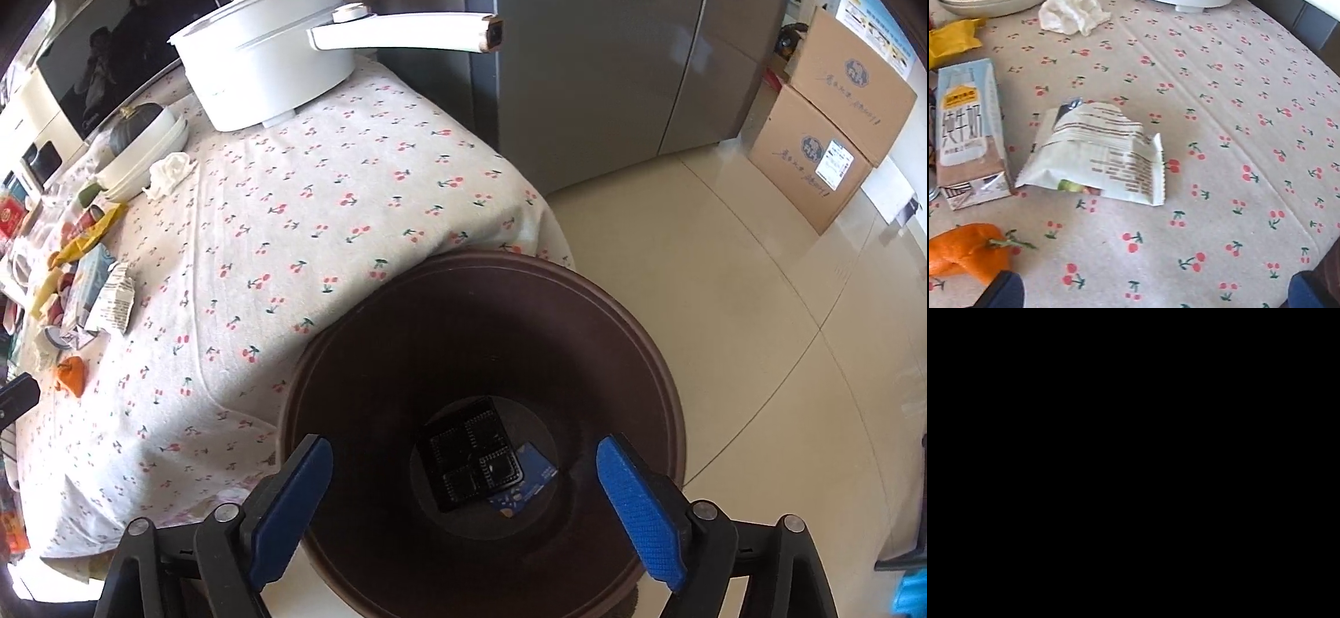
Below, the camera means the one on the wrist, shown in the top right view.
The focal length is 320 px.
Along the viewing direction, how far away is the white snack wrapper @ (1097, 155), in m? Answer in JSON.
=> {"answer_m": 0.202}
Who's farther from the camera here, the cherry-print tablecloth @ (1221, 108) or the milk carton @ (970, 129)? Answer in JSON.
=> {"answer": "cherry-print tablecloth"}
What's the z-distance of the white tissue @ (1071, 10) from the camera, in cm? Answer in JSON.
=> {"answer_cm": 28.2}
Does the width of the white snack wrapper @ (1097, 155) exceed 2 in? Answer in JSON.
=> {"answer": true}
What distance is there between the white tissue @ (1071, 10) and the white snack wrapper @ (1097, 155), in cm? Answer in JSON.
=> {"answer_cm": 18.5}
